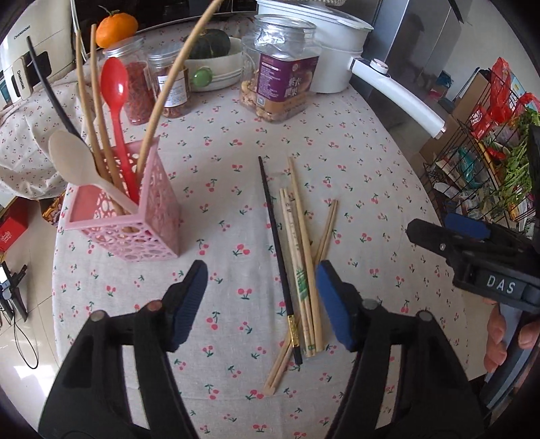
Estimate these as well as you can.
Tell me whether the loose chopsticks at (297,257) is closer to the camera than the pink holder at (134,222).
No.

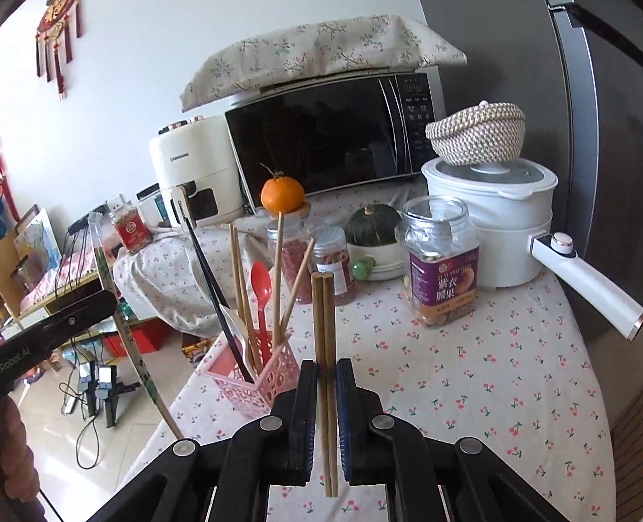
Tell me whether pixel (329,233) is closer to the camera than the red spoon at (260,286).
No.

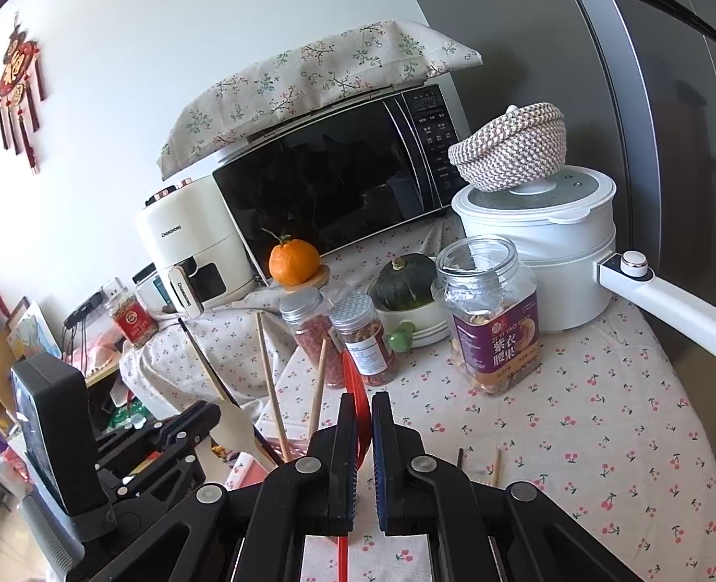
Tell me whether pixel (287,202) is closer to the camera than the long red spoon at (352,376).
No.

